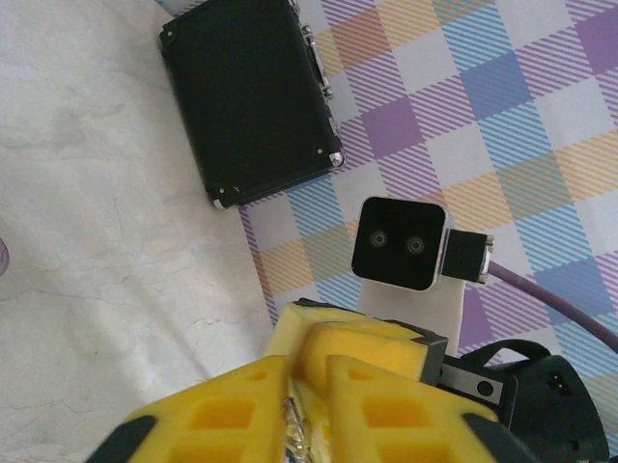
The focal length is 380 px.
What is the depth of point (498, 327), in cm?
62.1
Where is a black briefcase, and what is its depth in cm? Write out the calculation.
Position in the image: (251, 96)
Edges: (182, 117), (323, 70)
Apparent size = √((323 - 182)² + (117 - 70)²) = 149 px
Actual size ≈ 22.5 cm
Distance = focal length · actual size / apparent size = 380 · 22.5 / 149 = 57.4 cm
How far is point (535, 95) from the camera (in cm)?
60.4
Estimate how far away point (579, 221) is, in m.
0.586
